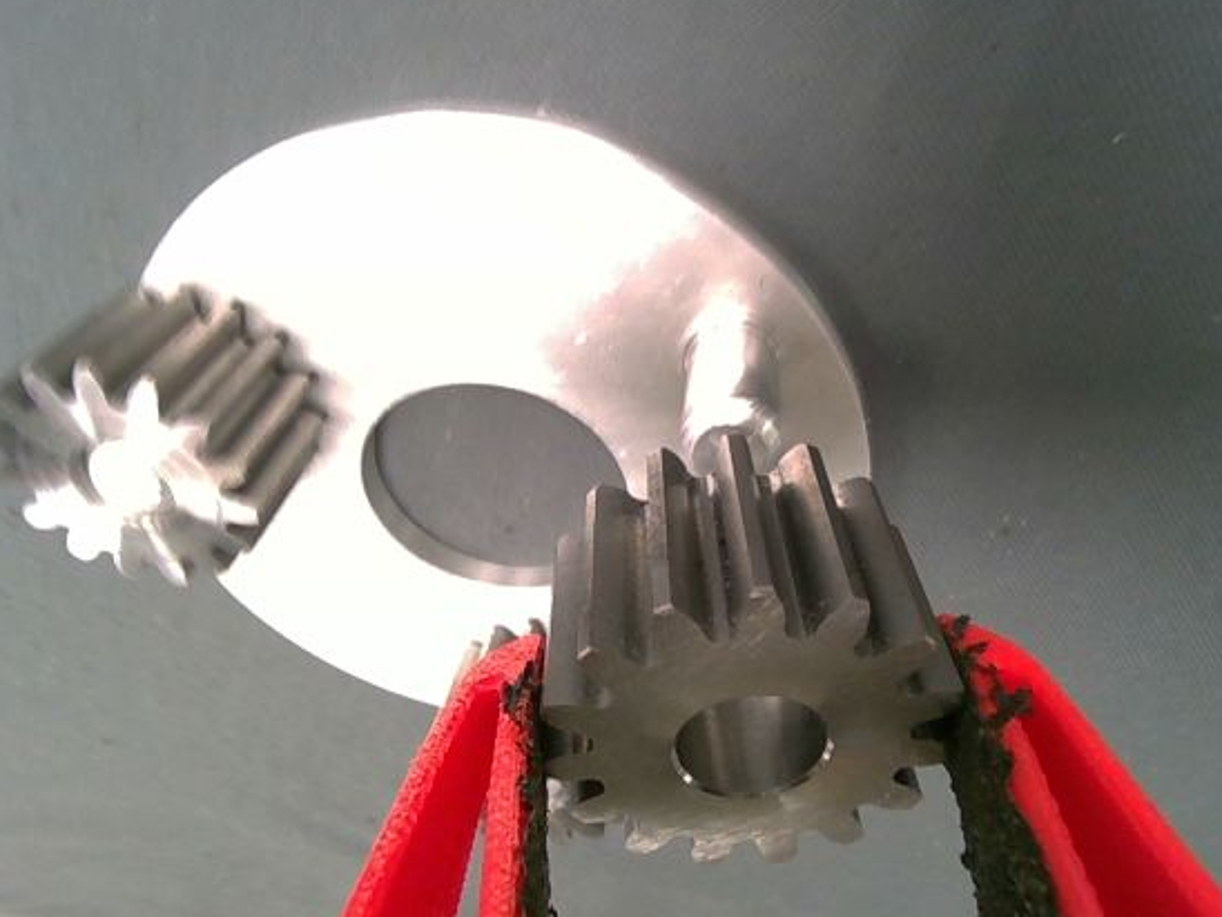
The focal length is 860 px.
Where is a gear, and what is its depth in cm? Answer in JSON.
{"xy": [750, 674], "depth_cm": 7.8}
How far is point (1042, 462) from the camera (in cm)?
15.4
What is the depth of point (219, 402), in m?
0.13
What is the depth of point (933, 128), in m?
0.12
